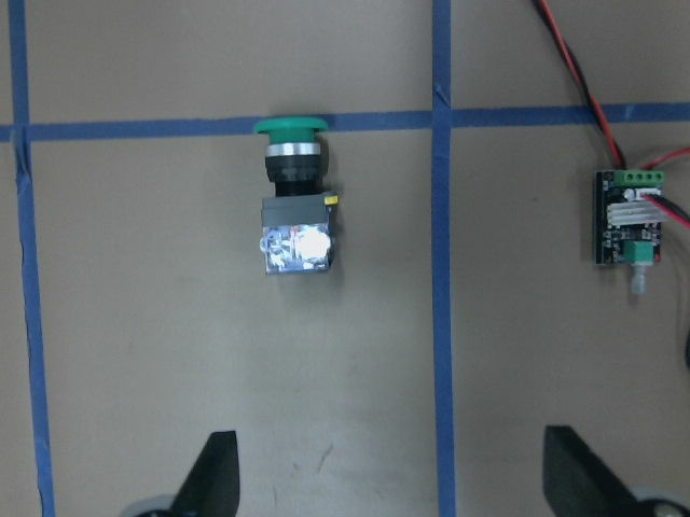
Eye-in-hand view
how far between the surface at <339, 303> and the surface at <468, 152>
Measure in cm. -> approximately 11.0 centimetres
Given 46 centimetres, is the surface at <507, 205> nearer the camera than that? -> yes
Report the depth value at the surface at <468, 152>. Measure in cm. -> approximately 27.2 centimetres
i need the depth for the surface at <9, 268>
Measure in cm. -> approximately 29.2 centimetres
